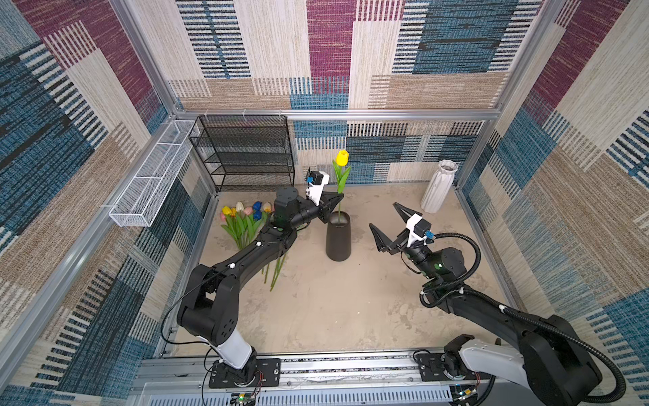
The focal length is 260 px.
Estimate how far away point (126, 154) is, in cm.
73.6
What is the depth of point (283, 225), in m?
0.691
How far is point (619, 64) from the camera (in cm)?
58.3
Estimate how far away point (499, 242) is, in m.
1.015
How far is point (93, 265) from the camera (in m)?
0.621
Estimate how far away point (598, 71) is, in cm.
62.7
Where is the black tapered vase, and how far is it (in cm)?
(338, 239), 94.2 cm
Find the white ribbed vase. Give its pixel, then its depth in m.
(435, 195), 1.046 m
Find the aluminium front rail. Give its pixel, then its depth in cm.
(305, 371), 75.7 cm
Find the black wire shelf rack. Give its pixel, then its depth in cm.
(239, 153), 112.2 cm
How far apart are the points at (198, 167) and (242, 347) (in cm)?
81.8
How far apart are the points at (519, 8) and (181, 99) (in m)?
1.124
